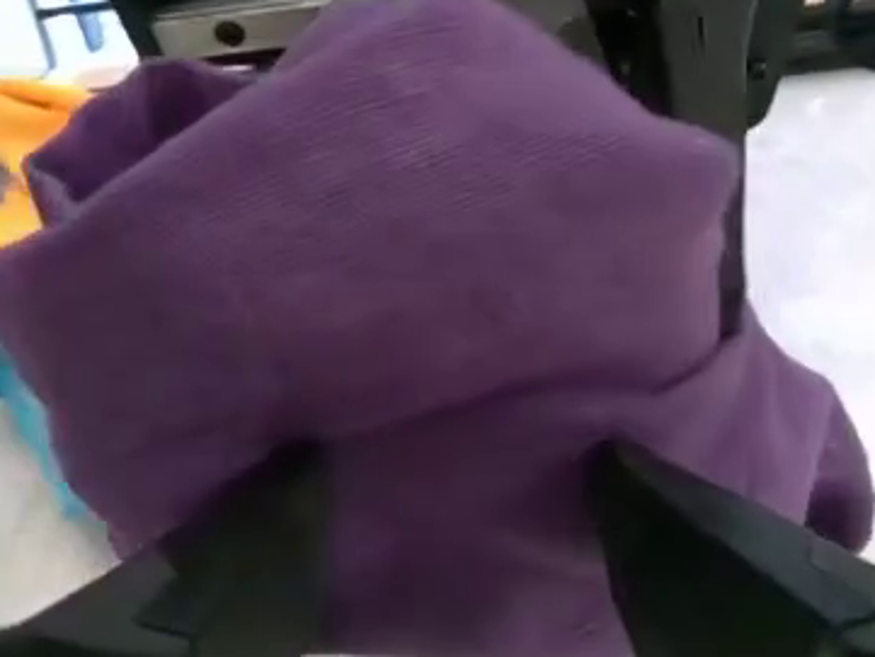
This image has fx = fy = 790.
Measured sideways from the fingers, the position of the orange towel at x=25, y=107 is 20.7 centimetres left.
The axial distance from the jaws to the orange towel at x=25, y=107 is 34.0 centimetres.
